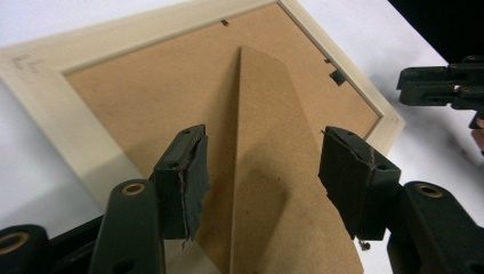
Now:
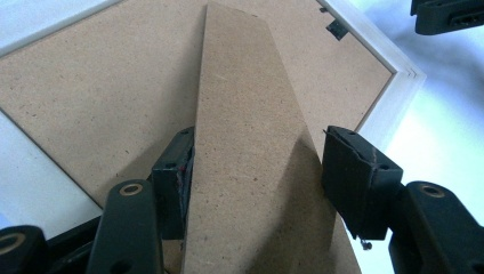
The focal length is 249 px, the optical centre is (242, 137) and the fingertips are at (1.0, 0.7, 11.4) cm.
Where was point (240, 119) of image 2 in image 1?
[267, 137]
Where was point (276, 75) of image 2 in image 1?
[294, 106]
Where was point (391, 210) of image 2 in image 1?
[389, 211]
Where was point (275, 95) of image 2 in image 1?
[293, 121]
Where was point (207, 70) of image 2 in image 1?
[243, 99]
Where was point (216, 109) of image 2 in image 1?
[250, 128]
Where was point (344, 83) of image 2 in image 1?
[342, 120]
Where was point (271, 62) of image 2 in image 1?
[289, 96]
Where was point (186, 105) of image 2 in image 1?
[222, 121]
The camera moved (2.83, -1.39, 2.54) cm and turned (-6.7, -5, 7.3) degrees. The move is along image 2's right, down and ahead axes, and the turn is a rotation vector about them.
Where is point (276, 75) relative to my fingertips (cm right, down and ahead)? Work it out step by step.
Same point in image 1: (294, 106)
Lens distortion: small
With the camera's turn undone = (294, 106) rotated by (6.7, 5, -7.3) degrees = (312, 67)
Disparity in x = 312 − 276 = 36 px
Pixels from centre = 312 − 242 = 70 px
Depth = (focal length × move right − pixels from centre × move ahead) ÷ disparity = (249 × 2.83 − 70 × 2.54) ÷ 36 = (704.67 − 177.8) ÷ 36 = 526.87 ÷ 36 = 14.6 cm
Right of the camera = (x − centre x) × depth ÷ focal length = (276 − 242) × 14.6 ÷ 249 = 2.0 cm
Down from the camera = (y − centre y) × depth ÷ focal length = (75 − 137) × 14.6 ÷ 249 = -3.6 cm
From the fingertips = (right, down, depth) − fingertips = (2.0, -3.6, 14.6) − (1.0, 0.7, 11.4) = (1.0, -4.3, 3.2) cm
Between the fingers? no
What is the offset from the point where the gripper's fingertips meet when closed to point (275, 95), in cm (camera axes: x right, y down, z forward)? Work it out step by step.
Same point in image 1: (293, 121)
Lens distortion: small
With the camera's turn undone = (293, 121) rotated by (6.7, 5, -7.3) degrees = (313, 83)
Disparity in x = 313 − 275 = 38 px
Pixels from centre = 313 − 242 = 71 px
Depth = (focal length × move right − pixels from centre × move ahead) ÷ disparity = (249 × 2.83 − 71 × 2.54) ÷ 38 = (704.67 − 180.34) ÷ 38 = 524.33 ÷ 38 = 13.8 cm
Right of the camera = (x − centre x) × depth ÷ focal length = (275 − 242) × 13.8 ÷ 249 = 1.8 cm
Down from the camera = (y − centre y) × depth ÷ focal length = (95 − 137) × 13.8 ÷ 249 = -2.3 cm
From the fingertips = (right, down, depth) − fingertips = (1.8, -2.3, 13.8) − (1.0, 0.7, 11.4) = (0.8, -3.0, 2.4) cm
Between the fingers? no
